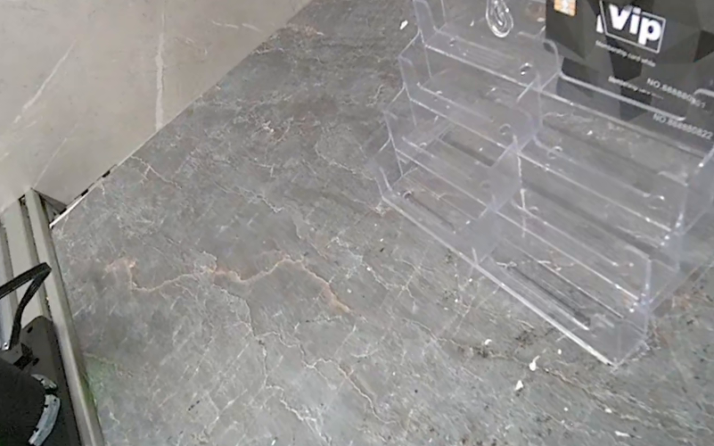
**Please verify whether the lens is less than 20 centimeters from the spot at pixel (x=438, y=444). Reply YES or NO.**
NO.

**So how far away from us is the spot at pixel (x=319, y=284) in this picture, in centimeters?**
40.5

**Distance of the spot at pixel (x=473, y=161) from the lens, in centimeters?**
40.9

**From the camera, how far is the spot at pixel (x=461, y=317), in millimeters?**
341

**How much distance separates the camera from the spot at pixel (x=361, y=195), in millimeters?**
439

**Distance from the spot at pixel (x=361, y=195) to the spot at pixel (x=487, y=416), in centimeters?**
18.8

